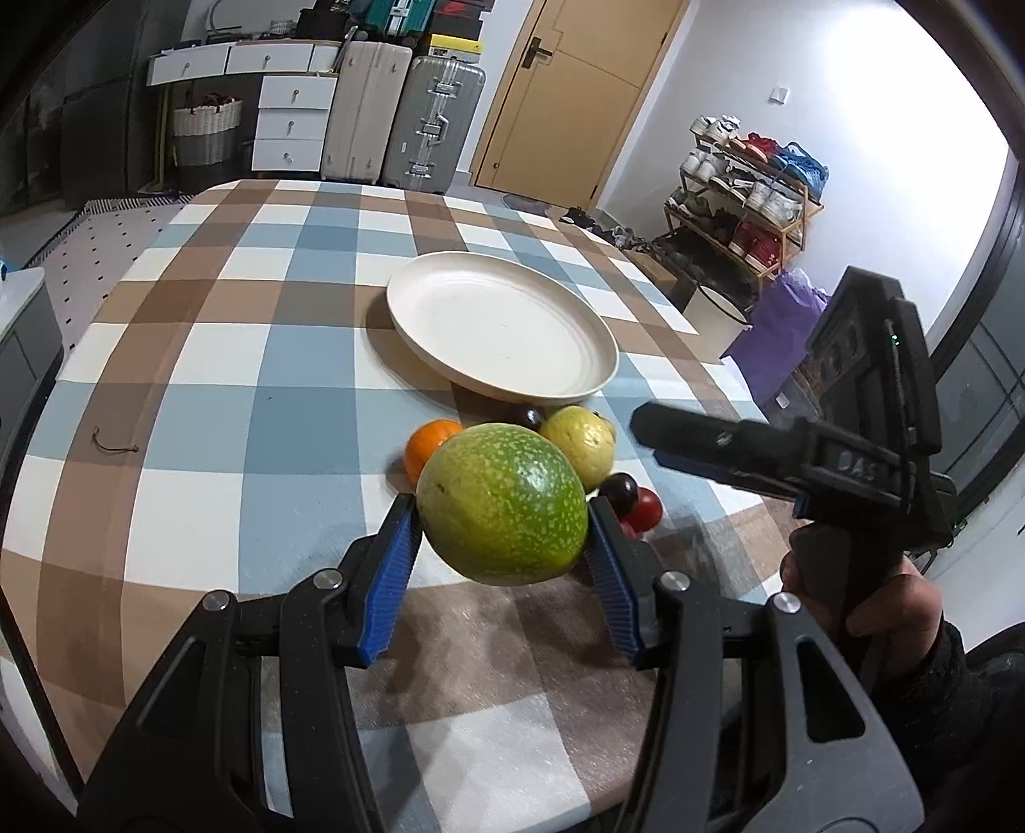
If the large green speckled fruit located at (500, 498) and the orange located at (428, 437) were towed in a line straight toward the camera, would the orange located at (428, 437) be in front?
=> No
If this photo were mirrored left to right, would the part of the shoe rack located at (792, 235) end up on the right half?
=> No
